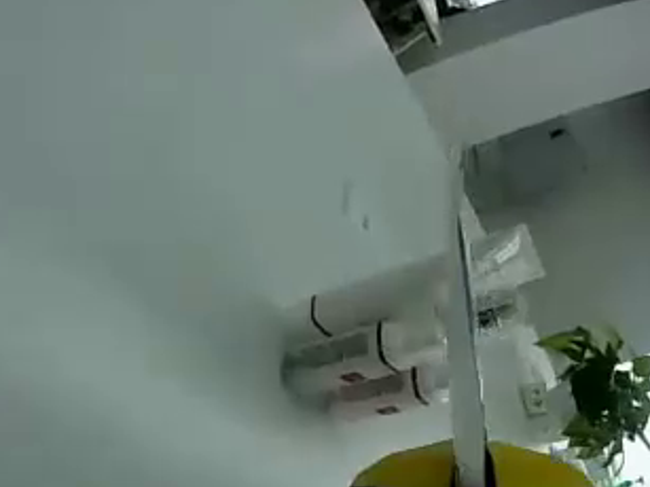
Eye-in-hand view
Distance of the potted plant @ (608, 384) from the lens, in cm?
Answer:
about 87.9 cm
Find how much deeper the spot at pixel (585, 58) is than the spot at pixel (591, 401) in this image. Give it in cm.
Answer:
about 129.8 cm
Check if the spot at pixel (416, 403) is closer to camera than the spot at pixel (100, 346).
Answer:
nope
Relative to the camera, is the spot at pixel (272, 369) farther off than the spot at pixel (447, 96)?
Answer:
nope
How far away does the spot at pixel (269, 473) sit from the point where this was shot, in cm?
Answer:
about 25.6 cm
